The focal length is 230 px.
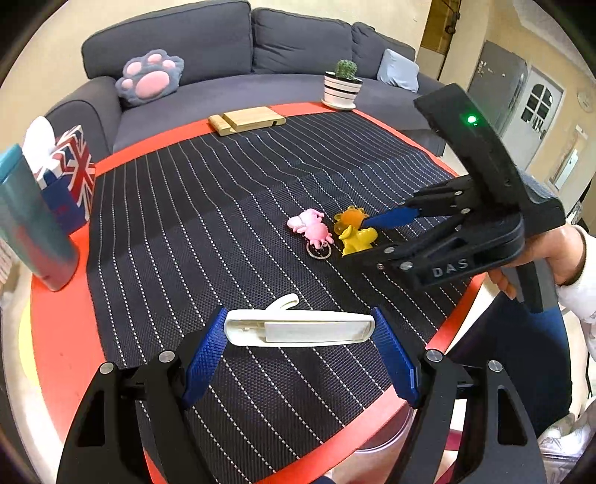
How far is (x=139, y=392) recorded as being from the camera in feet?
0.18

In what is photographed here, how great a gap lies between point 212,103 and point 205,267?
23.57 inches

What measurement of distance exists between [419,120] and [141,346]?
1.48 m

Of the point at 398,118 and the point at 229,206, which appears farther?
the point at 398,118

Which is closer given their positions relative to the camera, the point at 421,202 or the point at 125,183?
the point at 421,202

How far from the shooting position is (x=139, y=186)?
24.3 centimetres

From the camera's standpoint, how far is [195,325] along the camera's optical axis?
15.8cm

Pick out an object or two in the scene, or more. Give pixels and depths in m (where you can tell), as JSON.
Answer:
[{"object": "white clip", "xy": [298, 330], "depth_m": 0.105}, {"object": "bench", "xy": [56, 335]}]

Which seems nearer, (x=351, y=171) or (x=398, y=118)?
(x=351, y=171)

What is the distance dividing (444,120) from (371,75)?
1577mm

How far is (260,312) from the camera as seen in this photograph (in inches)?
4.05

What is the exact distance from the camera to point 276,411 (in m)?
0.13

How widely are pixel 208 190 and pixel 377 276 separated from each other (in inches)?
8.29

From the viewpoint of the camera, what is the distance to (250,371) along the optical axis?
0.14 m

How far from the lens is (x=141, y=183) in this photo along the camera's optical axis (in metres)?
0.25

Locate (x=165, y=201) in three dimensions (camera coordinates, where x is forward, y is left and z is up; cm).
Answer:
(23.1, 15.8, 6.0)

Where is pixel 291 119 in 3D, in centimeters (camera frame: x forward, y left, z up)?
(40.6, 1.9, 26.8)

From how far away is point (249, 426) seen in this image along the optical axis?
12.1 centimetres
